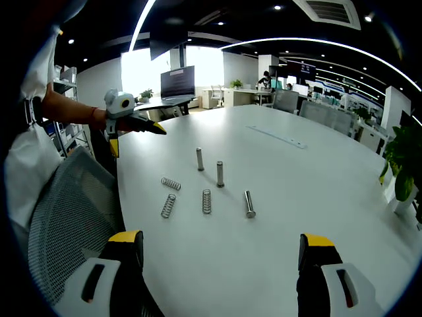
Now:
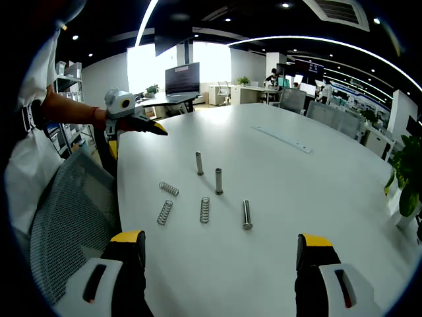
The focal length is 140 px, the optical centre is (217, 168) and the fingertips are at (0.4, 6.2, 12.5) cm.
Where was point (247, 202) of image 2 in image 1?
[248, 192]
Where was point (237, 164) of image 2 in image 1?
[235, 161]
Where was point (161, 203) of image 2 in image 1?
[164, 197]
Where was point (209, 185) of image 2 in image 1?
[210, 180]
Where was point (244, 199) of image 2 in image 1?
[245, 190]
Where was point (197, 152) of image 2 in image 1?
[198, 149]
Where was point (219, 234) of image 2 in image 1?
[221, 225]
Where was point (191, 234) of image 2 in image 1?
[194, 226]
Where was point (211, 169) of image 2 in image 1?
[211, 165]
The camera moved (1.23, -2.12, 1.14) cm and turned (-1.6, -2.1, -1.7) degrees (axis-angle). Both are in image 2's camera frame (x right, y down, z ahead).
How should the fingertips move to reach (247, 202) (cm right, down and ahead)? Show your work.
Same point in image 1: (248, 192)
Lens distortion: small
With the camera's turn undone = (248, 192) rotated by (1.6, 2.1, 1.7) degrees = (253, 189)
Disparity in y = 189 - 202 = -13 px
Pixels from centre = 189 - 168 = 21 px
Depth = (focal length × move down - pixels from centre × move ahead) / disparity = (140 × (-2.12) - 21 × 1.14) / (-13) = (-296.8 - 23.94) / (-13) = -320.74 / (-13) = 24.7 cm
Right of the camera ≈ 5.5 cm
Down from the camera ≈ 6.2 cm
Offset = (right, down, depth) - fingertips = (5.5, 6.2, 24.7) - (0.4, 6.2, 12.5) = (5.1, 0.0, 12.2) cm
Between the fingers? no
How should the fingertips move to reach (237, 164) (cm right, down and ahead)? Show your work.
Same point in image 1: (235, 161)
Lens distortion: small
With the camera's turn undone = (235, 161) rotated by (1.6, 2.1, 1.7) degrees = (241, 158)
Disparity in y = 158 - 164 = -6 px, too small to triangulate
Depth ≈ 37.0 cm
Right of the camera = (x - centre x) × depth / focal length = (237 - 217) × 37.0 / 140 = 5.3 cm
Down from the camera = (y - centre y) × depth / focal length = (164 - 168) × 37.0 / 140 = -1.1 cm
Offset = (right, down, depth) - fingertips = (5.3, -1.1, 37.0) - (0.4, 6.2, 12.5) = (4.9, -7.3, 24.5) cm
Between the fingers? no
